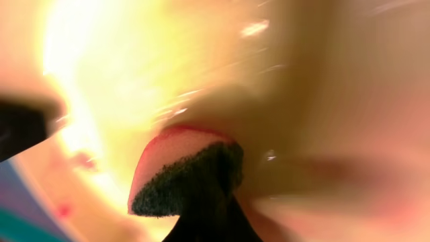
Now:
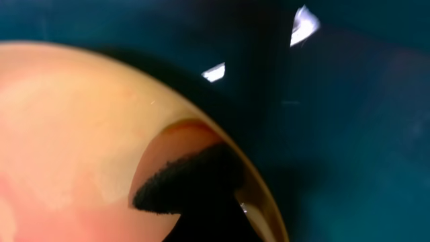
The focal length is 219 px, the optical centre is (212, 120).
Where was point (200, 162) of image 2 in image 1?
moved
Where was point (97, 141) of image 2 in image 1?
[221, 14]
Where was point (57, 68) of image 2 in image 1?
out of view
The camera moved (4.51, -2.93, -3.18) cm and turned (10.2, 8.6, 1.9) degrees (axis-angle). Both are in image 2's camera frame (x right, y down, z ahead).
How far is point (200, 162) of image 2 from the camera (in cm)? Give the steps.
Match in image 1: it moved, so can't triangulate
Depth by eye ≈ 8.5 cm
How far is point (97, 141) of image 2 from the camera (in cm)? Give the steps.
Match in image 1: (221, 14)
Lens distortion: small
Without the rotation = (221, 14) rotated by (-10.2, -8.6, -1.9) degrees = (186, 59)
Parallax in x = 186 - 97 = 89 px
Pixels from centre = 186 - 212 = -26 px
Depth = (focal length * move right - pixels from centre * move ahead) / parallax = (219 * 4.51 - (-26) * (-3.18)) / 89 = (987.69 - 82.68) / 89 = 905.01 / 89 = 10.2 cm
